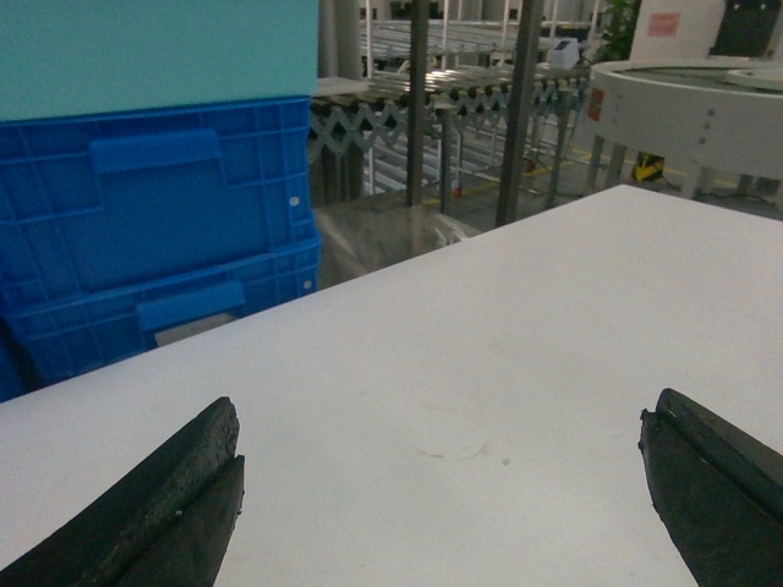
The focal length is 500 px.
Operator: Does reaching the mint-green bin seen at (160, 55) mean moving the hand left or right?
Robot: left
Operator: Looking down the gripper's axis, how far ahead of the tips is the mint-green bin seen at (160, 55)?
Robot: 382 mm
